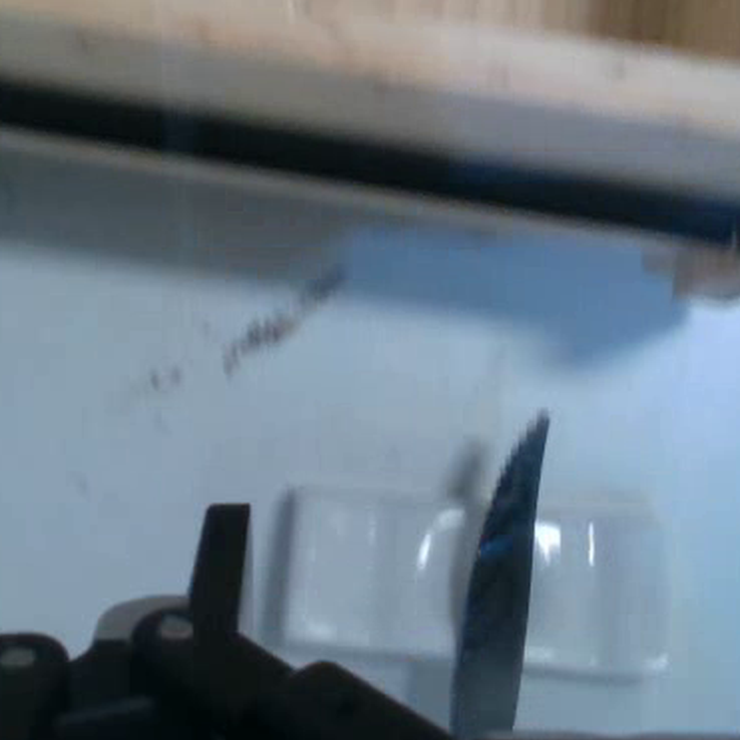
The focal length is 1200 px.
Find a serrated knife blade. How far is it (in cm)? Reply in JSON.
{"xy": [503, 553], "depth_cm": 31.3}
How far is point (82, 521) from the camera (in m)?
0.33
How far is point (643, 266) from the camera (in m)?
0.36
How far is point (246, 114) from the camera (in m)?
0.27
